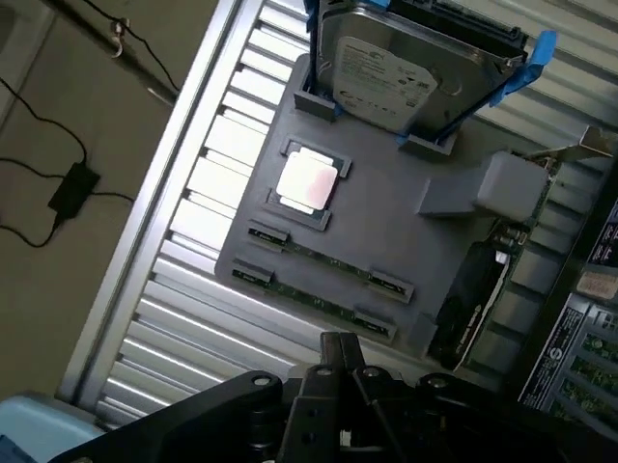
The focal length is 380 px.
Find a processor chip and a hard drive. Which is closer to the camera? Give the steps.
Processor chip: pixel (307, 178), depth ≈ 30.9 cm
Hard drive: pixel (415, 65), depth ≈ 20.0 cm
Comparison: 20.0 < 30.9
Closer: hard drive
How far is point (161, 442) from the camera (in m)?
0.08
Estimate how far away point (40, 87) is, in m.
1.18
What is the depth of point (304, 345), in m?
0.34
